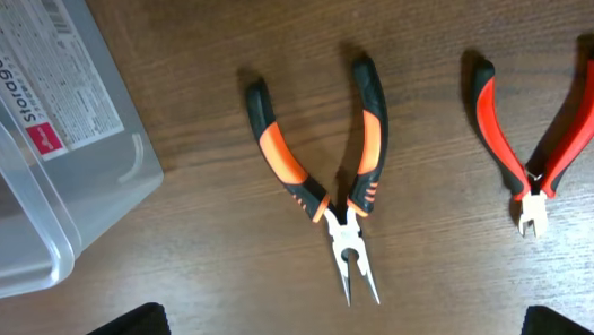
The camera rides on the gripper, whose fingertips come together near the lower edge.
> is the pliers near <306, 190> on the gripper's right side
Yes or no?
no
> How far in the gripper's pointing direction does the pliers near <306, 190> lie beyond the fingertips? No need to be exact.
13 centimetres
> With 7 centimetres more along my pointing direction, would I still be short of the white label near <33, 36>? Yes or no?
yes
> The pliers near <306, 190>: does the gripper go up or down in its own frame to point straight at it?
down
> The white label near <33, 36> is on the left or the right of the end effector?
left
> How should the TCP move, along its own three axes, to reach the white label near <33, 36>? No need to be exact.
left: 14 centimetres, up: 7 centimetres and forward: 11 centimetres
